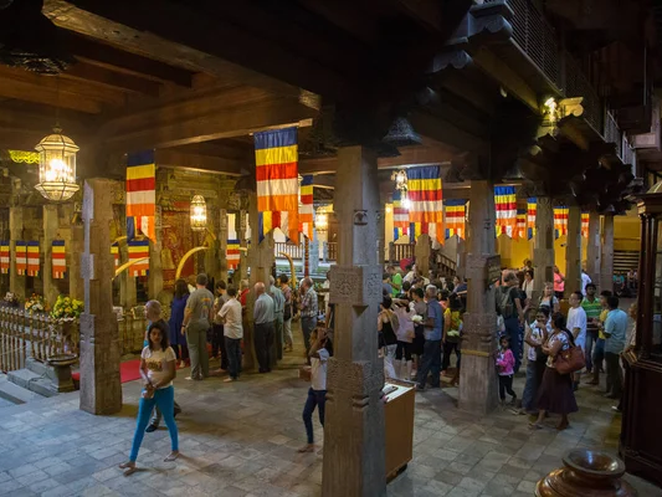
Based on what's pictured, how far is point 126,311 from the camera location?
1335 centimetres

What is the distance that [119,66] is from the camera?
5905 millimetres

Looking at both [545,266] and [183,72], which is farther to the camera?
[545,266]

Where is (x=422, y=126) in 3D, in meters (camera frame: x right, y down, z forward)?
(1.24, -1.65, 6.65)

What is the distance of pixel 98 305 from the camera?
27.9 ft

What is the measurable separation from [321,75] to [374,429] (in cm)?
389

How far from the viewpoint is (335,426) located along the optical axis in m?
5.61

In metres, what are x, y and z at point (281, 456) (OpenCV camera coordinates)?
(-0.70, 2.92, 7.00)

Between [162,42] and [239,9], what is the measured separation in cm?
72

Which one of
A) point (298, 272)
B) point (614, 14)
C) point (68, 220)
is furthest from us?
point (298, 272)

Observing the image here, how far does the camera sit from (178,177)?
14.5m

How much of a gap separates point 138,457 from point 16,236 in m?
12.7

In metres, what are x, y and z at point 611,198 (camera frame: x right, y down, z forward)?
(10.41, -1.87, 18.18)

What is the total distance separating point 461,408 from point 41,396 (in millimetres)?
7895

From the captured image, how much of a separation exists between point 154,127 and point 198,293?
3821 mm

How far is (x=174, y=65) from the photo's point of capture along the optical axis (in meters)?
6.54

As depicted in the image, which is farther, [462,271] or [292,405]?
[462,271]

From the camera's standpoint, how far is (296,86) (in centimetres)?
482

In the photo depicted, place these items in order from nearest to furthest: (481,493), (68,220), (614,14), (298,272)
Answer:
(481,493)
(614,14)
(68,220)
(298,272)

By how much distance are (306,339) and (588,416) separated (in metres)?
5.91

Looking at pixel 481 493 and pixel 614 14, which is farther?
pixel 614 14

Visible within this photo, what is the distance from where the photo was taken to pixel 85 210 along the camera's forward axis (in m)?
8.60

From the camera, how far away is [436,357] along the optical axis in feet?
32.6
